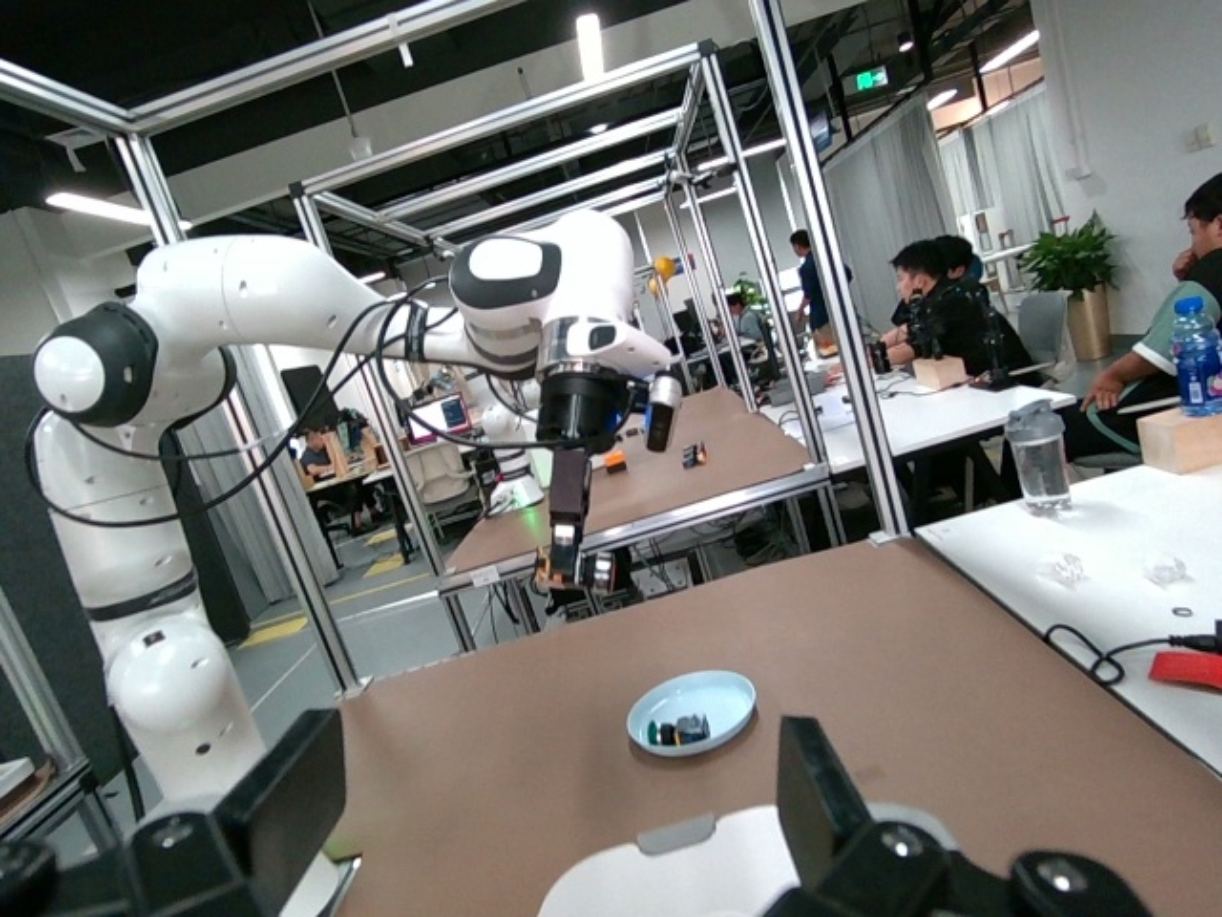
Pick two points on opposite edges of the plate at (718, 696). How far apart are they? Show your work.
True size ≈ 18.4 cm
Edges: (629, 735), (754, 693)
Apparent size = √((754 − 629)² + (735 − 693)²) = 132 px
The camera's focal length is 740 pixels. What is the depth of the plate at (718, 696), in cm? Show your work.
Depth = focal length × true size / apparent size = 740 × 18.4 / 132 = 103.2 cm
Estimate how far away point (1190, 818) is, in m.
0.646
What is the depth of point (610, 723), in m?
1.098
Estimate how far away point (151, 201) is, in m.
1.365
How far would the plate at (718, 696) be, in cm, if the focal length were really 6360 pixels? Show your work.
Depth = focal length × true size / apparent size = 6360 × 18.4 / 132 = 886.5 cm
